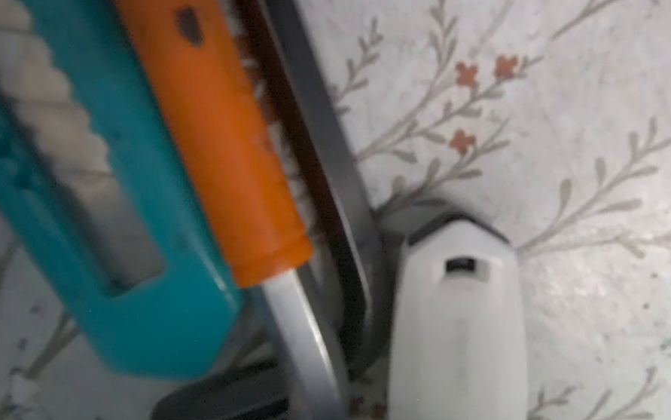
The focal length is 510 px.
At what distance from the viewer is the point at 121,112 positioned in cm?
7.8

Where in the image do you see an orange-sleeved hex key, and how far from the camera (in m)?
(168, 23), 0.070 m

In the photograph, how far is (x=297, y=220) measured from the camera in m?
0.07

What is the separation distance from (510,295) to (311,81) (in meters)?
0.04

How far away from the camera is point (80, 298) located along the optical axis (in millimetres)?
84

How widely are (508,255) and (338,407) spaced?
0.03 meters

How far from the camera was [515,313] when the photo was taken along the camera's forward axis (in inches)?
2.96

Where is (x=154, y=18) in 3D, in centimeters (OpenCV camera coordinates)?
(-2.1, -2.2, 7.0)

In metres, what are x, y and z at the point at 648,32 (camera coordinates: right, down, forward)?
(0.051, -0.027, 0.074)

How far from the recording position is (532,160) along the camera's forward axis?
81mm

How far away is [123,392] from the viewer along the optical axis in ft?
0.33

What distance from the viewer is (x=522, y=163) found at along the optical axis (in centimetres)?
8.1

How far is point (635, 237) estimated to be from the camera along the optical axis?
8.1cm

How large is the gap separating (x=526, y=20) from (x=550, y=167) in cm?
2.3

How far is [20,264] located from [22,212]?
0.058ft
